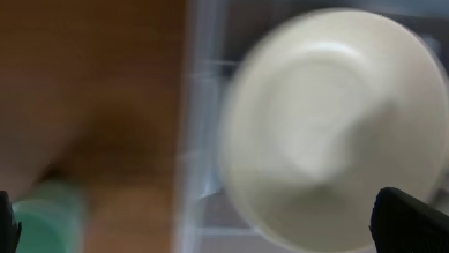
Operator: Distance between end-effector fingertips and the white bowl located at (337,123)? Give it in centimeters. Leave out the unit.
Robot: 29.1
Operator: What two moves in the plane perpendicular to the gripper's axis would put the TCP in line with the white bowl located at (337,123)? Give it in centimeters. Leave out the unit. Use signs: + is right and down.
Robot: [13.1, 12.3]
